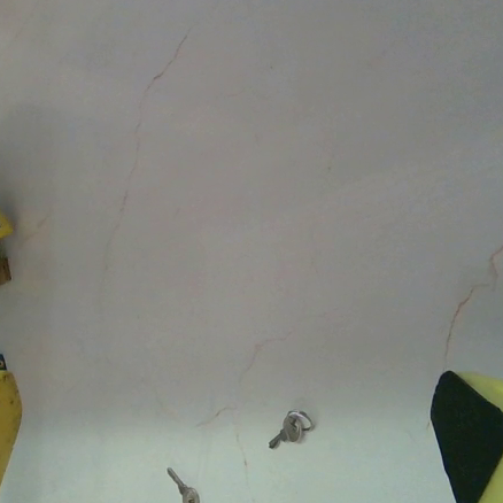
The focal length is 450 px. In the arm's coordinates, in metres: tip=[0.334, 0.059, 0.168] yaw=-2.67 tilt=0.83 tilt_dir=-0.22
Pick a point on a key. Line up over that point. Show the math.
Key: pixel (184, 488)
Spot straight below the gripper: (438, 309)
Offset right in the image ≈ -0.172 m
Offset up in the image ≈ -0.146 m
Image right, in the arm's axes = (cos(yaw), sin(yaw)) = (cos(-2.67), sin(-2.67)) = (-0.891, -0.454)
Image up, in the arm's axes = (-sin(yaw), cos(yaw)) = (0.454, -0.891)
Move = offset right × image right + offset up × image up = -0.172 × (-0.891, -0.454) + (-0.146) × (0.454, -0.891) = (0.087, 0.208) m
Target = tip + move = (0.334, 0.059) + (0.087, 0.208) = (0.421, 0.267) m
Distance to move = √(0.087² + 0.208²) = 0.225 m
Lined up to begin with (within 0.02 m)? 0.225 ≥ 0.02, so no
